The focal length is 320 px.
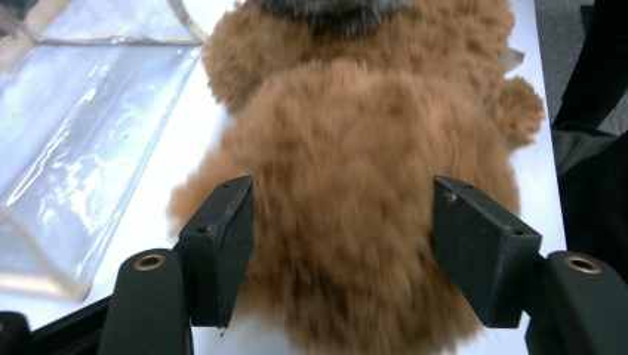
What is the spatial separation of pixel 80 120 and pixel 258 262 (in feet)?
0.918

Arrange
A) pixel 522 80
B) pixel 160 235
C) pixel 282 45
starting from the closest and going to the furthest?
pixel 282 45 → pixel 522 80 → pixel 160 235

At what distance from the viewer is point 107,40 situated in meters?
0.330

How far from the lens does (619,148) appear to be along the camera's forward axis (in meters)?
0.294

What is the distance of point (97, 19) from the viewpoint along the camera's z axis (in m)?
0.349

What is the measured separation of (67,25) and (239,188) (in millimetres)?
401

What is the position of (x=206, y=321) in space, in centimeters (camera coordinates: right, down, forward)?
(-2.3, 3.1, 7.0)

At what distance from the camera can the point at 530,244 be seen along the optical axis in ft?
0.217

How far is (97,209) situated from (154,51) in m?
0.167

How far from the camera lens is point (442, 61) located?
0.144m

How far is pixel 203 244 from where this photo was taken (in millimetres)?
66

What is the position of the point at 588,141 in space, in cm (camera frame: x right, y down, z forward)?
(29.0, -3.9, 33.7)

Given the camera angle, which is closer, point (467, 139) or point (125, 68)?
point (467, 139)

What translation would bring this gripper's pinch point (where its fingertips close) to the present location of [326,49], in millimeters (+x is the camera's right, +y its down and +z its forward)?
(-4, -69, 40)

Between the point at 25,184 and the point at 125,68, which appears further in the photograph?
the point at 125,68

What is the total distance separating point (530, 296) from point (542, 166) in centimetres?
18.5

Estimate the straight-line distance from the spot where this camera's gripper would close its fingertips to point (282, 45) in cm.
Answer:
9.1

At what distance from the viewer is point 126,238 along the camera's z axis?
0.226 m

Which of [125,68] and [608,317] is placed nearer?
[608,317]

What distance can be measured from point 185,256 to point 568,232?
1.022 ft

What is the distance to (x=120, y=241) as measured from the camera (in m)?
0.225

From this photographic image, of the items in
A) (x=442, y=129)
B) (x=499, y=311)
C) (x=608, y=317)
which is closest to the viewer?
(x=608, y=317)

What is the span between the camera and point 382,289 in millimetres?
87

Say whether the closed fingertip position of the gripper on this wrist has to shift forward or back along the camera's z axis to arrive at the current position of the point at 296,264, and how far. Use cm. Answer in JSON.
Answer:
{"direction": "back", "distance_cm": 2.2}

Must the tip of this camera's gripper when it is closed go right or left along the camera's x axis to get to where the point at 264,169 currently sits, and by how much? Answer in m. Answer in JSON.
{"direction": "left", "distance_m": 0.025}

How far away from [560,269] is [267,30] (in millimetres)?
155

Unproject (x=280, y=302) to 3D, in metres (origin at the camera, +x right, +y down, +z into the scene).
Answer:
(-0.010, 0.036, 0.093)
